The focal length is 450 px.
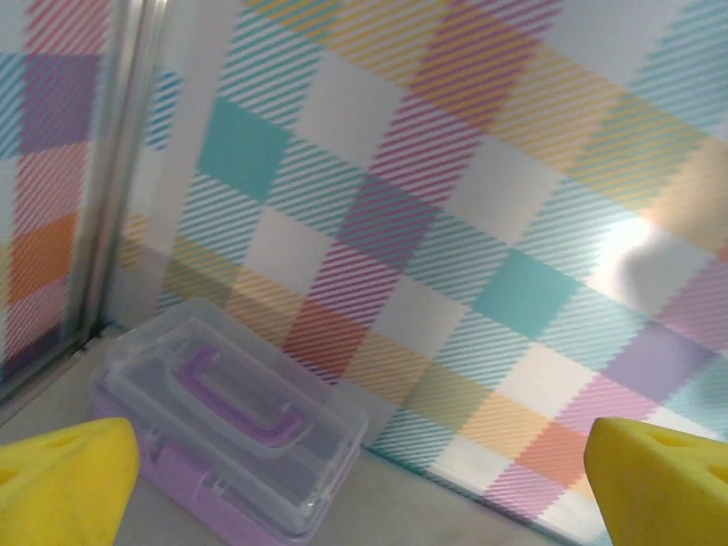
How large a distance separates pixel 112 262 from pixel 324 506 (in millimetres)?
390

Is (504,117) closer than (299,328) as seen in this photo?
Yes

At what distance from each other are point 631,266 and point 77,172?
1.917 ft

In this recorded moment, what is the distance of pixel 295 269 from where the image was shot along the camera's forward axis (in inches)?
20.84

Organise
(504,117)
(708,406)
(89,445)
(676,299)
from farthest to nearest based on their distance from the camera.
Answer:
(708,406) > (676,299) > (504,117) > (89,445)

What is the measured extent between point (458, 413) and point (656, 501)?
0.534 meters

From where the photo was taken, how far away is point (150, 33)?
0.423 metres

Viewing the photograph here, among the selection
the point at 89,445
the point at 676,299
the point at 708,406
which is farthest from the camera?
the point at 708,406

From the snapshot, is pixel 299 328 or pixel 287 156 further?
pixel 299 328

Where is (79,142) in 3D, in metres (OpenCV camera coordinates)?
(-0.276, -0.131, 0.438)

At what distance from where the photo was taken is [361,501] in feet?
1.783

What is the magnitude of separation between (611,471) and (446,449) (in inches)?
22.35

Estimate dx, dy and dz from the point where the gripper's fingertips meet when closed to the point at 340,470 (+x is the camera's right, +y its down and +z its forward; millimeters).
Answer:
(-18, 163, 358)

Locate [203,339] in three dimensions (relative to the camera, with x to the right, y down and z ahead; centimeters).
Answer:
(-17.4, 7.3, 50.2)

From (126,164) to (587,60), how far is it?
47.3cm

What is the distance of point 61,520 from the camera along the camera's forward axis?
0.234 feet

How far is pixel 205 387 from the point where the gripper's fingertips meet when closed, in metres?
0.382

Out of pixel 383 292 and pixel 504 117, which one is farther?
pixel 383 292

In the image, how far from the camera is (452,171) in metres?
0.453

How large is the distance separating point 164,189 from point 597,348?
1.743 ft

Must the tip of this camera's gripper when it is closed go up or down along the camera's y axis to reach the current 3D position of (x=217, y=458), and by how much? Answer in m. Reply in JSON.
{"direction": "down", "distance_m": 0.132}

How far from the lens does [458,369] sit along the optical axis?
1.810 feet

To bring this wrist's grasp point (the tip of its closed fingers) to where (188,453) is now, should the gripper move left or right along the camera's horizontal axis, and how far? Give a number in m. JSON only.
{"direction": "left", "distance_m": 0.156}

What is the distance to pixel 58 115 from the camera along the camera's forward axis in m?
0.395

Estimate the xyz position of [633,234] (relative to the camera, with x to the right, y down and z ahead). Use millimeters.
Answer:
(280, -40, 450)

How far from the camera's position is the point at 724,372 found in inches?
19.55

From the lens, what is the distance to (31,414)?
1.500 ft
